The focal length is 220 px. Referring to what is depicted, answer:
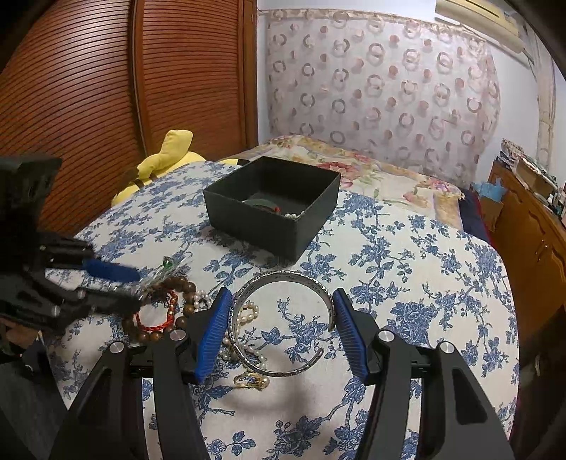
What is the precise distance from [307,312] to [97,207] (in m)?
0.942

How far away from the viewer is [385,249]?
24.3cm

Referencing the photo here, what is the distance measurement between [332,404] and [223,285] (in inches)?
5.86

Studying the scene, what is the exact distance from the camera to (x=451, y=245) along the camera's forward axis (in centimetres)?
24.3

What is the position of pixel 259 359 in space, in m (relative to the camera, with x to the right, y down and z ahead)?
(-0.017, 0.094, 0.151)

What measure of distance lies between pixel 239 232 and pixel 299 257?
7.6 cm

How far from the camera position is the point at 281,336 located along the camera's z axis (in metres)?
0.169

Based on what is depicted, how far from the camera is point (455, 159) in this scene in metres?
1.407

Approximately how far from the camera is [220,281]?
0.699 ft

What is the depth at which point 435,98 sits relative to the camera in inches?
48.07

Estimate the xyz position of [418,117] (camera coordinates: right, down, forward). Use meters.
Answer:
(1.202, -1.069, 1.421)

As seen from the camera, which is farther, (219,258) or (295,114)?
(295,114)

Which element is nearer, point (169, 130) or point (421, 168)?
point (169, 130)

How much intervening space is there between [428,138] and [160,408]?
218.1cm

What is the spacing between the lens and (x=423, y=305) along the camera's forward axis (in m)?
0.181

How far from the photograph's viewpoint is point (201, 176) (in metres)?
0.412

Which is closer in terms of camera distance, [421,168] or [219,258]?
[219,258]

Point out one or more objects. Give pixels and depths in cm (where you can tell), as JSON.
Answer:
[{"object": "pearl strand", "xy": [247, 318]}, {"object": "yellow plush toy", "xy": [169, 155], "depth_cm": 62.8}, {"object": "floral cover", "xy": [371, 166], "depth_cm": 118.5}, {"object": "red cord", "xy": [159, 311]}, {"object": "wooden dresser", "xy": [531, 230]}, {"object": "silver cuff bracelet", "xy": [283, 325]}]
